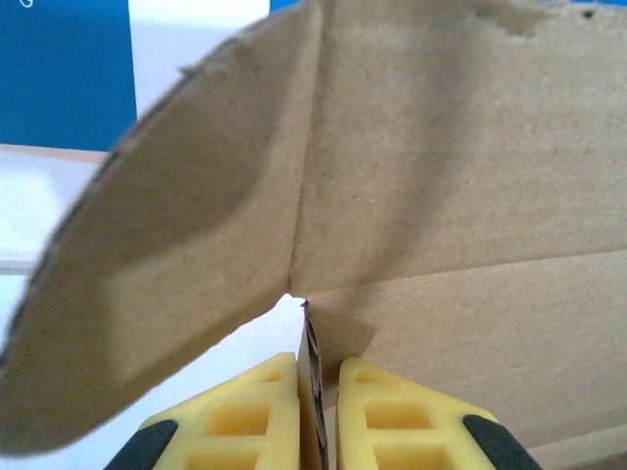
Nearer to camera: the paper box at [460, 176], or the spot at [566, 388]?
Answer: paper box at [460, 176]
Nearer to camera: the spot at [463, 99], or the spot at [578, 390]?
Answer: spot at [463, 99]
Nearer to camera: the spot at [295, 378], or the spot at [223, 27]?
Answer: spot at [295, 378]
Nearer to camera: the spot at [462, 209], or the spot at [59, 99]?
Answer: spot at [462, 209]
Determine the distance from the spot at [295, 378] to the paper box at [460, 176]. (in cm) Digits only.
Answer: 5.3
